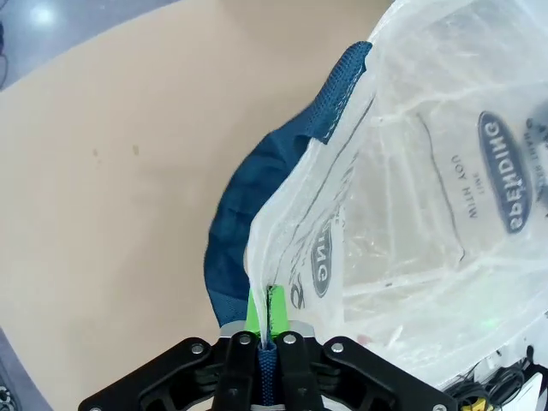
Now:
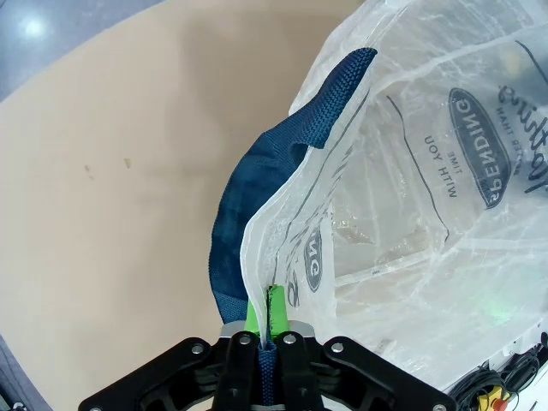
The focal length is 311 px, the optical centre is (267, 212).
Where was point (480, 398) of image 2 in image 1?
[464, 408]
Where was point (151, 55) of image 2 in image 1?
[159, 53]
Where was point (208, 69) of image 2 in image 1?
[214, 71]
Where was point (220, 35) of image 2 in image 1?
[227, 39]
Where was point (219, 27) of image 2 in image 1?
[227, 31]
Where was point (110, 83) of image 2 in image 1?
[118, 78]
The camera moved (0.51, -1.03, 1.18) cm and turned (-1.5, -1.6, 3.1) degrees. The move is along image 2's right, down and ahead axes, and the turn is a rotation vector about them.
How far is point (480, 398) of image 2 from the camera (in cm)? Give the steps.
Same point in image 1: (464, 408)
Lens distortion: too large to triangulate
Estimated depth ~ 53.4 cm
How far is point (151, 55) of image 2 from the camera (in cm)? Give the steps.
Same point in image 1: (159, 53)
Lens distortion: too large to triangulate
Estimated depth ~ 33.4 cm
